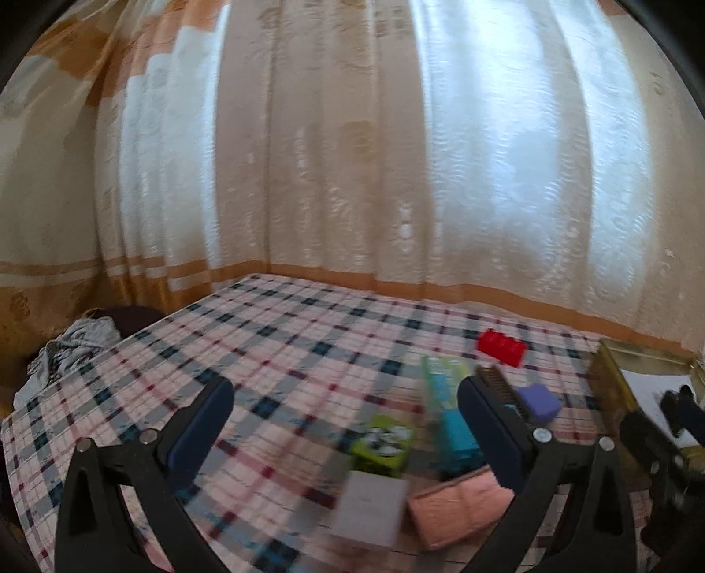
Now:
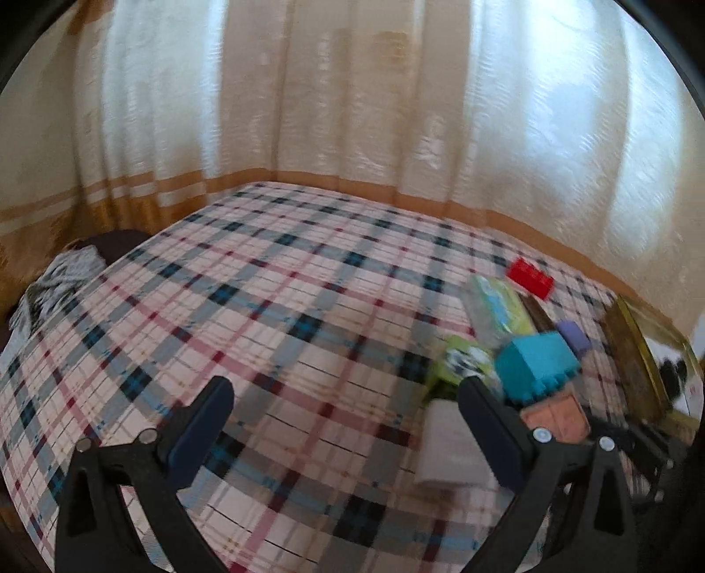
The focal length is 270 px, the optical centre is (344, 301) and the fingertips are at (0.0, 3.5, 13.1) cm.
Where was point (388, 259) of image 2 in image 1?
[353, 346]
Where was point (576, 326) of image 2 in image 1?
[544, 389]
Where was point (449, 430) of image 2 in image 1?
[359, 497]
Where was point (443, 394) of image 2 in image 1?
[361, 467]
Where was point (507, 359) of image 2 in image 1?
[442, 433]
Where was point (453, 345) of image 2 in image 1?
[377, 424]
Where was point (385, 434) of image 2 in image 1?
[312, 495]
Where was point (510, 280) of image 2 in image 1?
[478, 352]
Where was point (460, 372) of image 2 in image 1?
[377, 447]
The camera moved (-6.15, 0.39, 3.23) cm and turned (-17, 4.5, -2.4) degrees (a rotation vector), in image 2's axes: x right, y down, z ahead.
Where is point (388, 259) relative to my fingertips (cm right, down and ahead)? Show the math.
In image 1: (353, 346)
Lens distortion: small
Without the rotation = (353, 346) rotated by (17, -4.5, 2.4) degrees = (331, 265)
Shift in x = 331 − 388 = -57 px
Pixels from centre = 331 − 344 = -13 px
Depth = (focal length × move right − pixels from centre × move ahead) / shift = (270 × (-6.15) − (-13) × 3.23) / (-57) = (-1660.5 − (-41.99)) / (-57) = -1618.51 / (-57) = 28.4 cm
Right of the camera = (x − centre x) × depth / focal length = (388 − 344) × 28.4 / 270 = 4.6 cm
Down from the camera = (y − centre y) × depth / focal length = (259 − 301) × 28.4 / 270 = -4.4 cm
Offset = (right, down, depth) − fingertips = (4.6, -4.4, 28.4) − (0.0, 3.5, 13.1) = (4.6, -7.9, 15.3) cm
Would closing now pinch that exact spot? no
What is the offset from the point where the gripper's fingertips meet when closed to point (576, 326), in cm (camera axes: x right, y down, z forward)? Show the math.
In image 1: (544, 389)
Lens distortion: too large to triangulate
Depth by eye ≈ 20.0 cm
Right of the camera ≈ 23.7 cm
Down from the camera ≈ 2.6 cm
Offset = (right, down, depth) − fingertips = (23.7, 2.6, 20.0) − (0.0, 3.5, 13.1) = (23.7, -0.9, 6.9) cm
Would closing now pinch that exact spot? no
